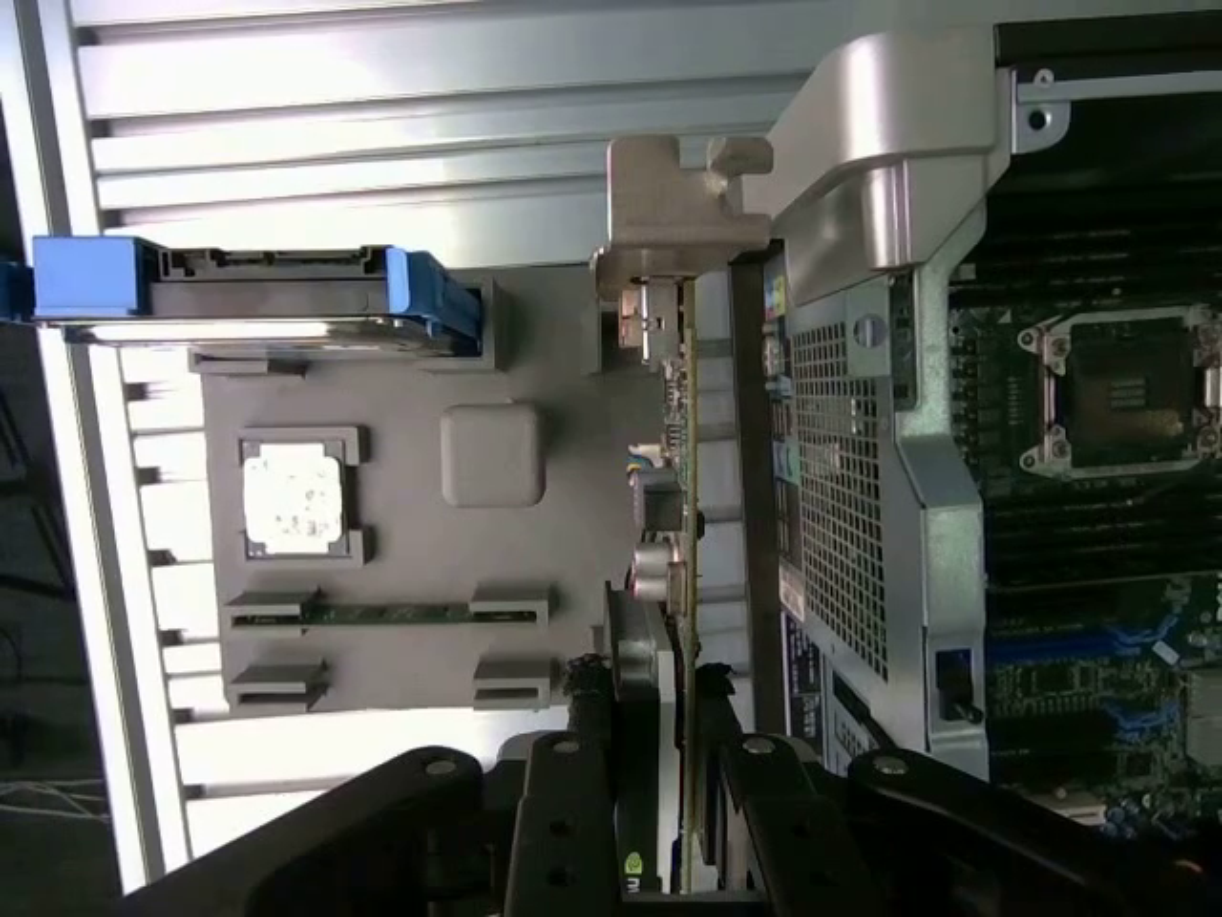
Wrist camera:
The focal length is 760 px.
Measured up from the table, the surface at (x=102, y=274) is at 16.1 cm.
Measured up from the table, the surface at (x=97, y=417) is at 0.0 cm.
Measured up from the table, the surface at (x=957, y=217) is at 16.2 cm.
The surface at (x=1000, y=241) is 1.8 cm above the table.
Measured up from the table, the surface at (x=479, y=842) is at 26.5 cm.
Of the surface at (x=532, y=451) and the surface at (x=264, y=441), the surface at (x=264, y=441) is lower.
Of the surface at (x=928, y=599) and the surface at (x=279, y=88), the surface at (x=928, y=599) is higher.
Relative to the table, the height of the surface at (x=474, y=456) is 14.4 cm.
